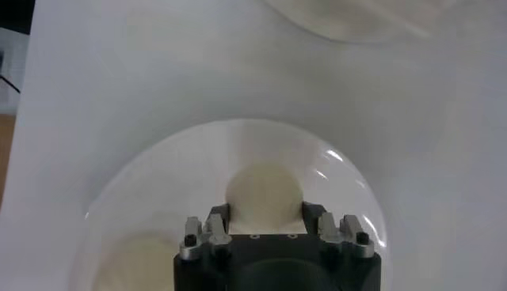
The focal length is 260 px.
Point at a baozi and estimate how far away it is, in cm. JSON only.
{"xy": [265, 191], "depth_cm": 22.8}
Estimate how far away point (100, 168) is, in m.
0.237
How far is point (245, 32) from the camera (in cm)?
25.6
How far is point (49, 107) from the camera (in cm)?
22.7
